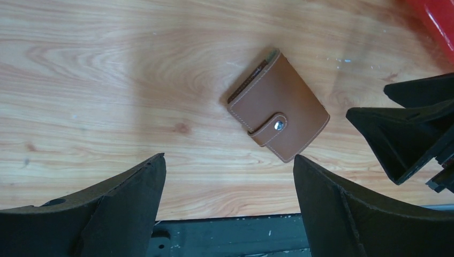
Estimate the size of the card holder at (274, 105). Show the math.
Actual size: about 7.9 cm
Edge pixels: (248, 134), (306, 84)
Size in the image = sqrt((306 - 248)^2 + (134 - 84)^2) = 77 px
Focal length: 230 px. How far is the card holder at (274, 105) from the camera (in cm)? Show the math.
Distance from the camera = focal length * actual size / size in the image = 230 * 7.9 / 77 = 23.6 cm
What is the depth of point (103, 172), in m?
0.23
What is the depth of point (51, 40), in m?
0.18
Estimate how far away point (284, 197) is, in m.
0.31
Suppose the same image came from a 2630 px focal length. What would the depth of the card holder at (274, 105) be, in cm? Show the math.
Distance from the camera = focal length * actual size / size in the image = 2630 * 7.9 / 77 = 269.8 cm
